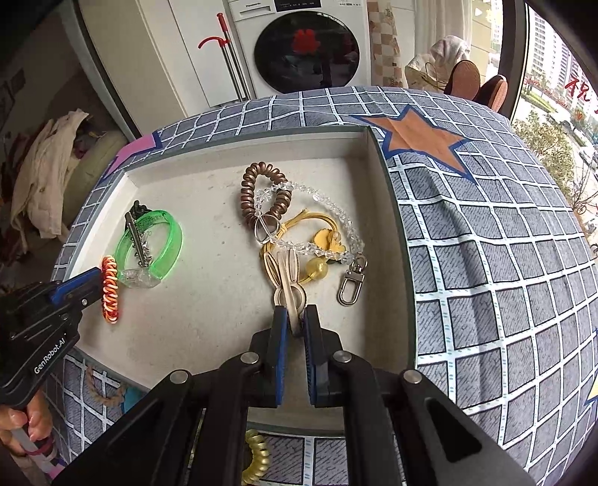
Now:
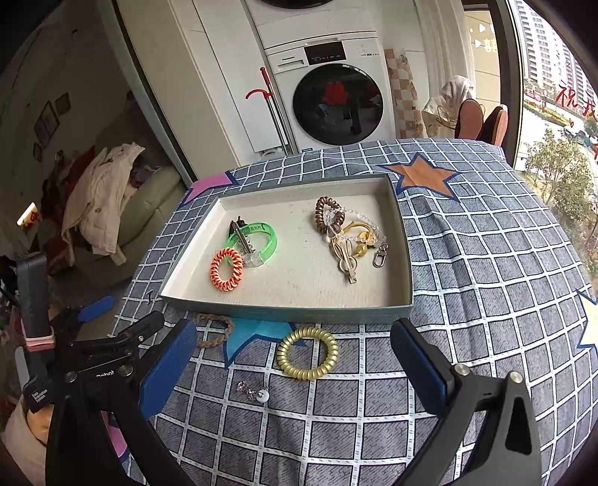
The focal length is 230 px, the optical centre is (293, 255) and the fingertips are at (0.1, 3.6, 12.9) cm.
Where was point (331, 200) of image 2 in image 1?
[270, 169]
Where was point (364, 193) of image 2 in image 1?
[329, 155]
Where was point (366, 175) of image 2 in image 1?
[333, 127]
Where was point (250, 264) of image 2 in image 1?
[142, 283]
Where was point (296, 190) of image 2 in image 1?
[225, 151]
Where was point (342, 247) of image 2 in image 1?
[280, 262]
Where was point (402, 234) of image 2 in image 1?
[396, 235]
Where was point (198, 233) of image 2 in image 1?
[95, 227]
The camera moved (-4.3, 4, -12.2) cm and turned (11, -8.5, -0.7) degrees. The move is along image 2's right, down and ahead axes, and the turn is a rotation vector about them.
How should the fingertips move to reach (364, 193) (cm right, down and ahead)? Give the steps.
In image 1: (329, 155)
Lens distortion: too large to triangulate
Estimated depth ≈ 32.6 cm
Right of the camera ≈ 10.8 cm
Down from the camera ≈ -9.3 cm
From the fingertips = (right, down, depth) - fingertips = (10.8, -9.3, 32.6) - (0.1, 3.6, 12.9) = (10.7, -12.9, 19.7) cm
Between the fingers? no
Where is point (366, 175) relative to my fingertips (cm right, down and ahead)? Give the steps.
In image 1: (333, 127)
Lens distortion: too large to triangulate
Estimated depth ≈ 30.4 cm
Right of the camera ≈ 10.5 cm
Down from the camera ≈ -11.5 cm
From the fingertips = (right, down, depth) - fingertips = (10.5, -11.5, 30.4) - (0.1, 3.6, 12.9) = (10.4, -15.1, 17.5) cm
Between the fingers? no
